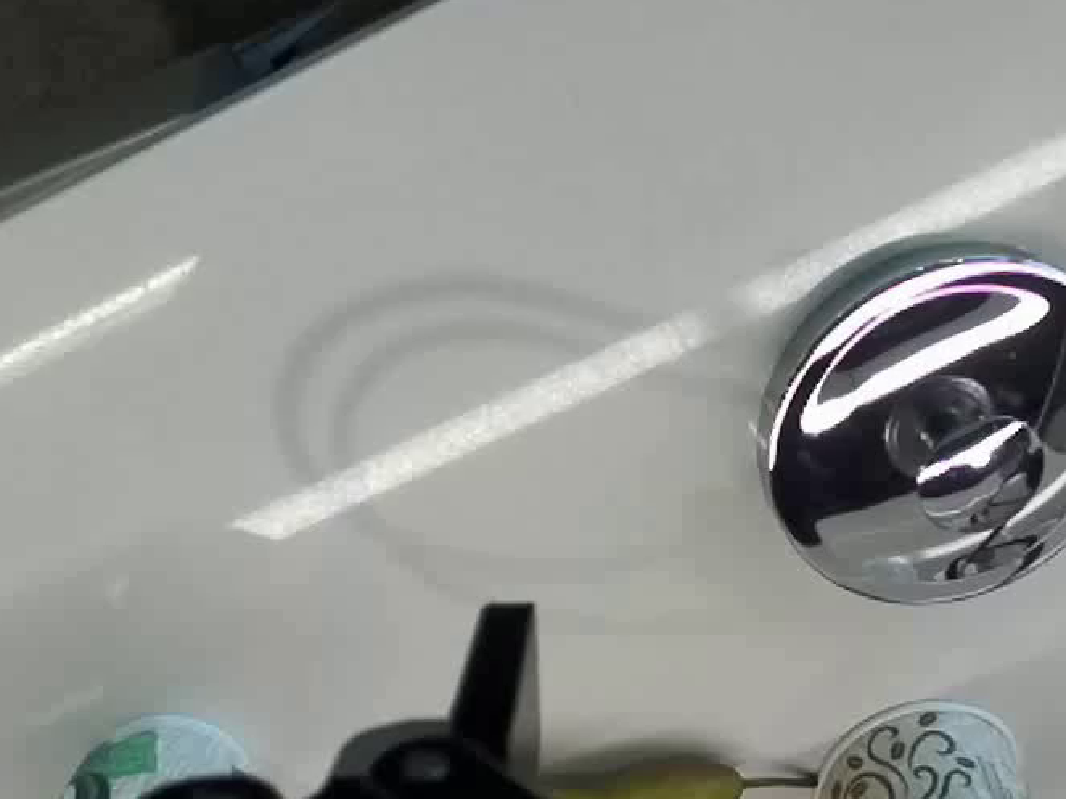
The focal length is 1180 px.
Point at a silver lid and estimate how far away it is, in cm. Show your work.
Pixel: (947, 415)
Endpoints: (869, 595), (1021, 253)
Size in the image = √((1021 - 869)² + (595 - 253)²) = 374 px
Physical size ≈ 12.9 cm
Distance = focal length × physical size / size in the image = 1180 × 12.9 / 374 = 40.7 cm
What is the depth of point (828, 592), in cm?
43.3
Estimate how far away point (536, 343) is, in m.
0.377
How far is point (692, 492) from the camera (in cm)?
40.8
